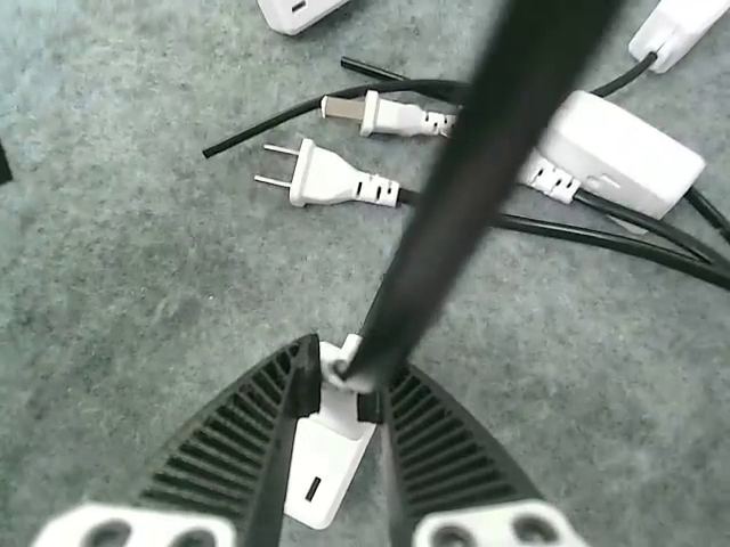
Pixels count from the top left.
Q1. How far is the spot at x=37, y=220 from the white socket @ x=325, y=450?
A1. 13.7 cm

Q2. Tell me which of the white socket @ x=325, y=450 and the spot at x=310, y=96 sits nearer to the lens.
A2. the white socket @ x=325, y=450

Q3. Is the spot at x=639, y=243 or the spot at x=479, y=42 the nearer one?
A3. the spot at x=639, y=243

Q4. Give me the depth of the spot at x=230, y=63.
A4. 21.0 cm

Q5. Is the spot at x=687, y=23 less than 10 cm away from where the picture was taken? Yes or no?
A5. no

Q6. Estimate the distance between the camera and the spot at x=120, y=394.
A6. 17.2 cm

